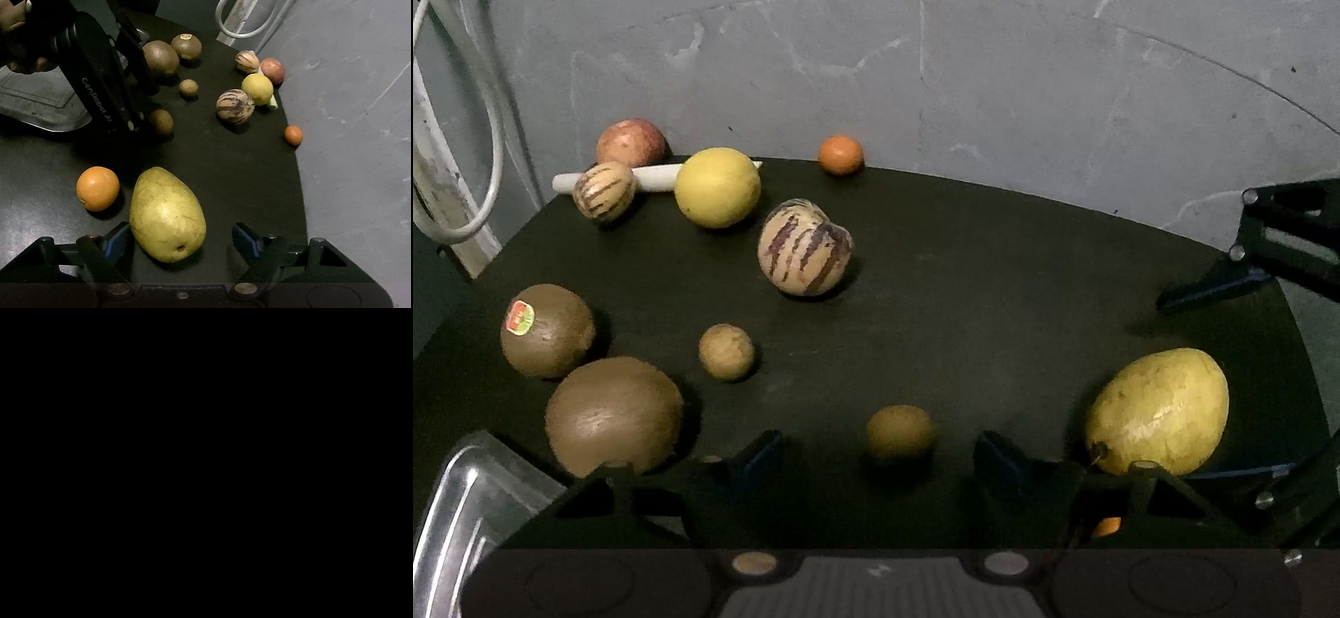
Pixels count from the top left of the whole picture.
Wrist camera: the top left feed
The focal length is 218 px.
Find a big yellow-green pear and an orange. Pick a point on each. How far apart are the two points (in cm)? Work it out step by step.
Big yellow-green pear: at (167, 215), depth ~ 13.6 cm
Orange: at (98, 188), depth ~ 15.3 cm
Offset in the image plane ~ 5.5 cm
Depth offset = 15.3 - 13.6 = 1.7 cm
Total distance = sqrt(offset in the image plane**2 + depth offset**2) = sqrt(5.5**2 + 1.7**2) = 5.8 cm
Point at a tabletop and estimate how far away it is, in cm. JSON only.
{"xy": [238, 183], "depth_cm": 25.0}
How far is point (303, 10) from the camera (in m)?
0.41
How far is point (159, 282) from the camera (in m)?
0.16
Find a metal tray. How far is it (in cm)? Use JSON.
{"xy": [26, 96], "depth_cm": 20.4}
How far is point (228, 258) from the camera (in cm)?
19.5
